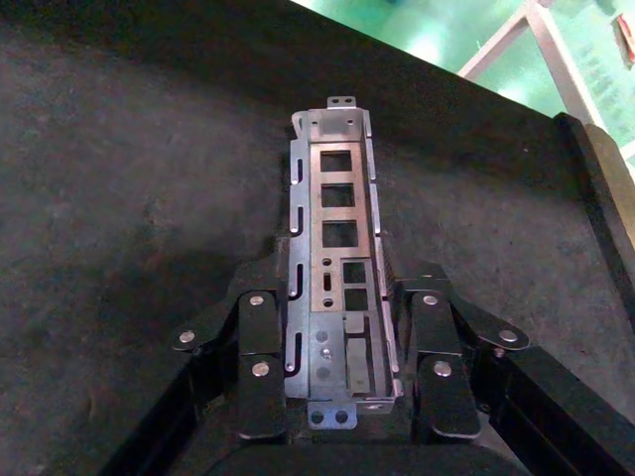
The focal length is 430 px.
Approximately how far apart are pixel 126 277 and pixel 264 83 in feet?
0.388

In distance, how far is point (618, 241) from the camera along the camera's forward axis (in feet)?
0.951

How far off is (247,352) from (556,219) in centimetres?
25.4

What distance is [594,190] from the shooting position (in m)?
0.304

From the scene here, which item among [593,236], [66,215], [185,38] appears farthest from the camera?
[593,236]

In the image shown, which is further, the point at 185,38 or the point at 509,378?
the point at 185,38

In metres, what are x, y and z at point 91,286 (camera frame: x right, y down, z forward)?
(-0.075, 0.016, 0.142)

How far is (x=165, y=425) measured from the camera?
0.091 meters

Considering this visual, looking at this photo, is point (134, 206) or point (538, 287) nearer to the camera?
point (134, 206)

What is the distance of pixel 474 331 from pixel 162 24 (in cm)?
18.8

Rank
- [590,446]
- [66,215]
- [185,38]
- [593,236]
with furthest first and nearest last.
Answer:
[593,236]
[185,38]
[66,215]
[590,446]

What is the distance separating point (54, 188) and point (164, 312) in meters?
0.058

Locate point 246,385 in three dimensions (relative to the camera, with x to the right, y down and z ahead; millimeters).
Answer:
(-15, 31, 91)

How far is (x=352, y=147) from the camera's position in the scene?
19.0cm

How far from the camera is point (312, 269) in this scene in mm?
157

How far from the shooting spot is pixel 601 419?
0.085 metres

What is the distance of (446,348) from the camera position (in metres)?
0.102

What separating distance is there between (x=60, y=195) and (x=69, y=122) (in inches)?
1.23

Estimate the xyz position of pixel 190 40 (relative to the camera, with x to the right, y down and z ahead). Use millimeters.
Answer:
(-60, -93, 203)

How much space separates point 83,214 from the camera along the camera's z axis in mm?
150

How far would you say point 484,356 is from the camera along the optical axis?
10.9 cm

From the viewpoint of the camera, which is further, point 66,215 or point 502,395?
point 66,215

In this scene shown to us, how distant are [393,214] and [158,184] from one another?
0.372 ft
